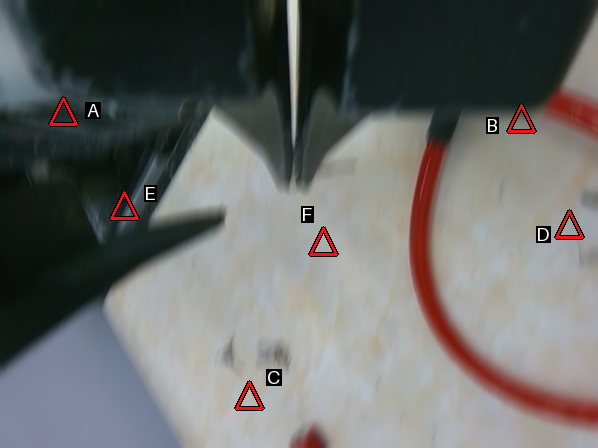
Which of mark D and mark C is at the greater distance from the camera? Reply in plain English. I think mark C.
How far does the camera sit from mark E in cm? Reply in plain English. Close to 49.2 cm.
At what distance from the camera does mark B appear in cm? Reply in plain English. Around 22.0 cm.
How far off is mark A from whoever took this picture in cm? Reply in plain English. Its depth is about 16.8 cm.
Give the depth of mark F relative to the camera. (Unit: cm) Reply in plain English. 32.6 cm or so.
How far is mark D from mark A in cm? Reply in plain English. The distance is about 28.2 cm.
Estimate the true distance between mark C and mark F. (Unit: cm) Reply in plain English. Approximately 23.8 cm.
